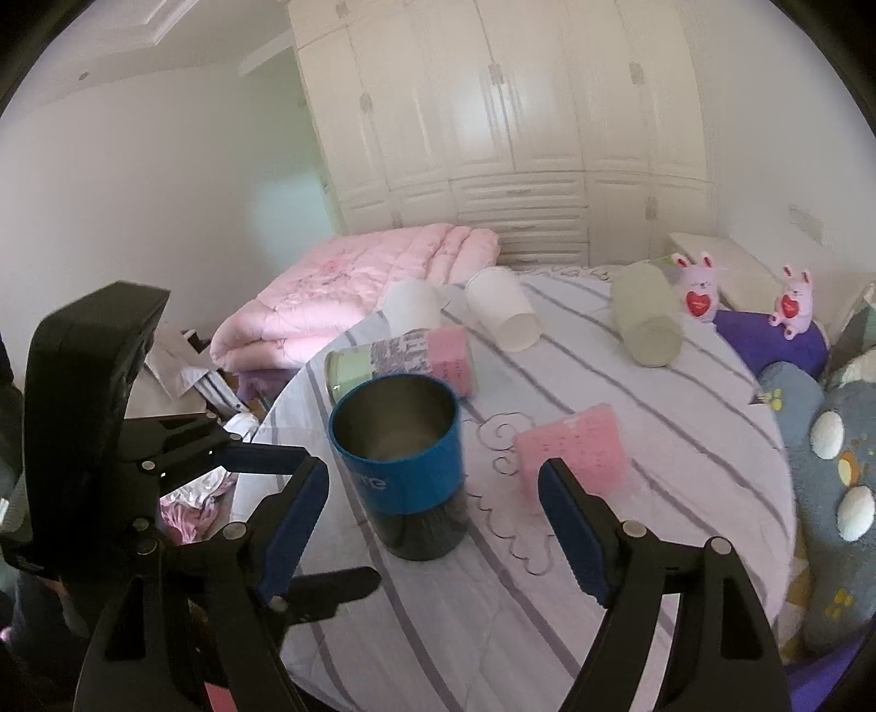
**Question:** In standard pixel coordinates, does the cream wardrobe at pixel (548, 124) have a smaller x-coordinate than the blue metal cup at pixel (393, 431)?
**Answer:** no

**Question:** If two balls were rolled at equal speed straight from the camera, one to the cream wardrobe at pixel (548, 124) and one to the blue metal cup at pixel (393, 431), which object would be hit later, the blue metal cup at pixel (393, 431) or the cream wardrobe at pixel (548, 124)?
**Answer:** the cream wardrobe

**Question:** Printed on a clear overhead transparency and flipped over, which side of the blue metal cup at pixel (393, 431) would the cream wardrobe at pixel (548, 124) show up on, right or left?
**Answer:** left

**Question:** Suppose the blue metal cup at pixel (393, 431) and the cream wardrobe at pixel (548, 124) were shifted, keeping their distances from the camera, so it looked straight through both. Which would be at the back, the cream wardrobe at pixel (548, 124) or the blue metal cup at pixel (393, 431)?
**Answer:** the cream wardrobe

